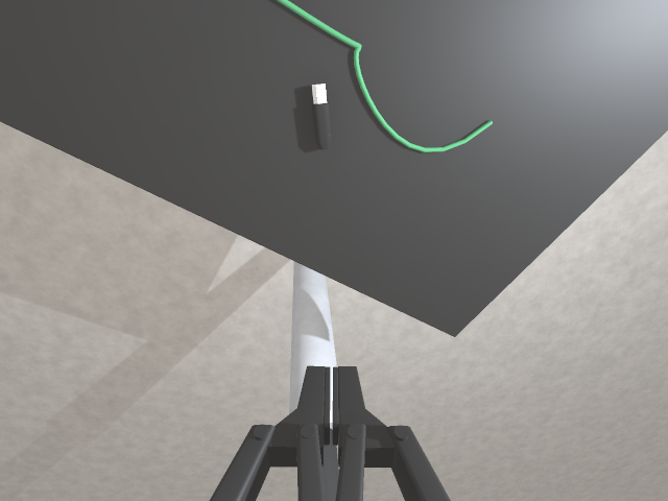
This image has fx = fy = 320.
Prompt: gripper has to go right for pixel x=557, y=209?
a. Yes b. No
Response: a. Yes

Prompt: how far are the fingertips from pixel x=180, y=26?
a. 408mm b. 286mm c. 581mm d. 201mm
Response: b. 286mm

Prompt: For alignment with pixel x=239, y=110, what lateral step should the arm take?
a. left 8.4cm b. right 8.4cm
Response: a. left 8.4cm

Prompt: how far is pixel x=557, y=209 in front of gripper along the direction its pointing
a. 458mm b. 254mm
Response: b. 254mm

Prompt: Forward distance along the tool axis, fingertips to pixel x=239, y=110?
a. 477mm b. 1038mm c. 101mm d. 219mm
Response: d. 219mm

